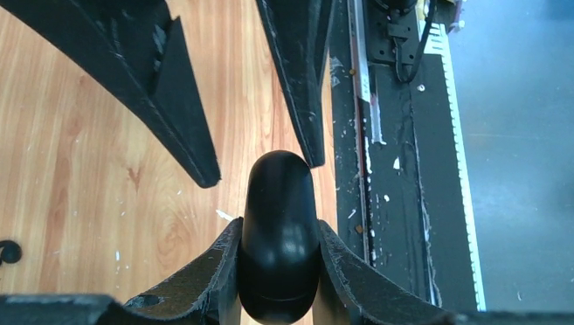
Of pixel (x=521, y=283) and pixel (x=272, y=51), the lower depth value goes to pixel (x=272, y=51).
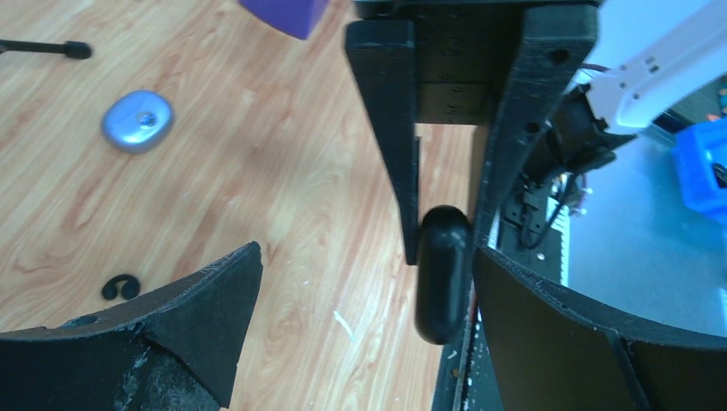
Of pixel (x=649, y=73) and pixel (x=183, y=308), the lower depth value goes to pixel (x=183, y=308).
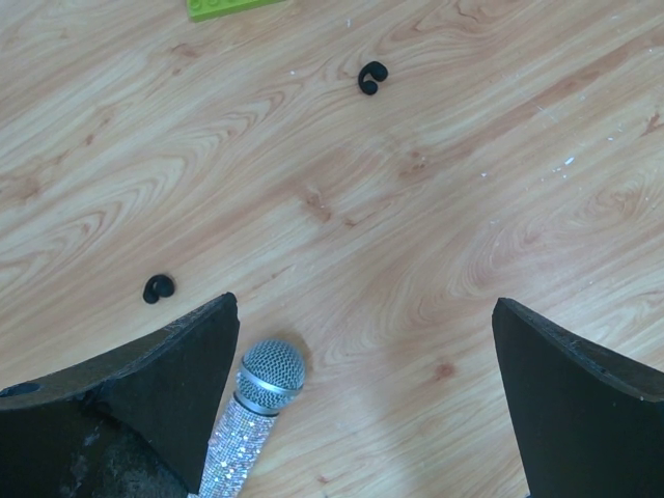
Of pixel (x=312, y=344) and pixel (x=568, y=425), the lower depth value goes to pixel (x=568, y=425).
